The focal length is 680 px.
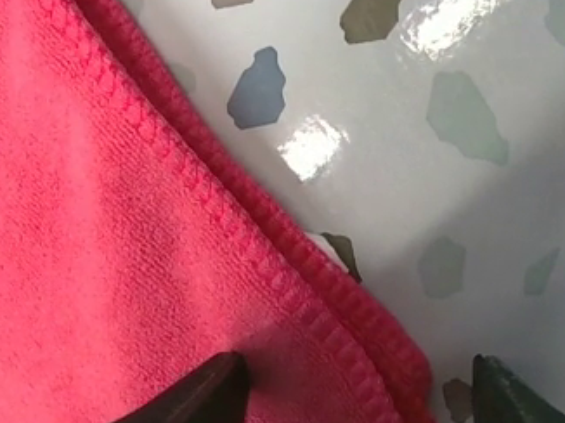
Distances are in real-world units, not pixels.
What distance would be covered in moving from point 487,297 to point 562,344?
0.019 meters

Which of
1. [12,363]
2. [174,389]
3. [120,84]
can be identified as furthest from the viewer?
[12,363]

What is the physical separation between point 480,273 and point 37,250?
101mm

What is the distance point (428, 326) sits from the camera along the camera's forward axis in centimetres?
14.8

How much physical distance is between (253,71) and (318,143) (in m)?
0.021

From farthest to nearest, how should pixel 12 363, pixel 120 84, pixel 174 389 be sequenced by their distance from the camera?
pixel 12 363 > pixel 120 84 > pixel 174 389

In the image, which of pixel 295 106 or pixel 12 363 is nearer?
pixel 295 106

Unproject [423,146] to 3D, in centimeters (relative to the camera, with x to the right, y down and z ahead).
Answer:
(3.0, -1.4, 14.1)

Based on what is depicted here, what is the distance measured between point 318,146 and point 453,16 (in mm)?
40

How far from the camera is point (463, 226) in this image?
0.140 m

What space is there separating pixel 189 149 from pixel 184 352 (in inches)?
1.80

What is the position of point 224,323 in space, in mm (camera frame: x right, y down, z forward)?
(-12, 24, 149)

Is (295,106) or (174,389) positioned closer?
(174,389)

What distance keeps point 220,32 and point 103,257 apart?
0.056 m

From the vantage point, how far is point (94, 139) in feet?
0.490

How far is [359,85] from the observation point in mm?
144

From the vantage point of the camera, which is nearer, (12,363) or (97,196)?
(97,196)

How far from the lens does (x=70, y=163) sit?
0.155 meters

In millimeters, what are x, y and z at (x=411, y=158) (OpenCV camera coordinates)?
(28, -11, 142)

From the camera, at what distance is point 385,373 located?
0.142 m

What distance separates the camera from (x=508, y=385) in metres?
0.114

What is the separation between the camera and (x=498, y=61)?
131 millimetres

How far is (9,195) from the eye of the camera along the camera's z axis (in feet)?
0.541
